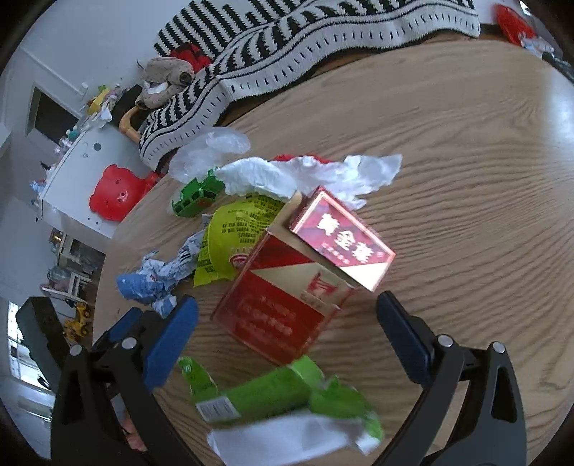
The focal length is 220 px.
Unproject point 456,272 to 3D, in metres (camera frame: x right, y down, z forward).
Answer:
(0.095, 0.021, 0.096)

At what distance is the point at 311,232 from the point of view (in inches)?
4.01

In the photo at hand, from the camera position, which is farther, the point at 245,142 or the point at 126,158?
the point at 126,158

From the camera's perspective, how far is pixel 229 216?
149mm

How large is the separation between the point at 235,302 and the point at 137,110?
1312 mm

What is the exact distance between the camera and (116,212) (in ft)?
3.299

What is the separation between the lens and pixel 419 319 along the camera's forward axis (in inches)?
3.03

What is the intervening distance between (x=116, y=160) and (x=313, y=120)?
1576 mm

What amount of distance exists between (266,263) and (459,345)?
0.115 metres

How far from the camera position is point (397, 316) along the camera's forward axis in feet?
0.275

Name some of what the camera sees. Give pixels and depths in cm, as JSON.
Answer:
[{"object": "red carton", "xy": [287, 287], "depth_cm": 10.8}]

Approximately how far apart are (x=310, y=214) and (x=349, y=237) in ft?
0.073

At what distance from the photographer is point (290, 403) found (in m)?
0.079

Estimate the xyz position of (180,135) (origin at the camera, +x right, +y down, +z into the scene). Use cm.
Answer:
(-46.3, -43.2, 80.1)

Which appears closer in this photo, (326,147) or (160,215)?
(326,147)

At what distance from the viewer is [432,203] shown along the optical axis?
4.70 inches

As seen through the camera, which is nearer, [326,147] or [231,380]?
[231,380]

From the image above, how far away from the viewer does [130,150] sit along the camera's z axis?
48.05 inches
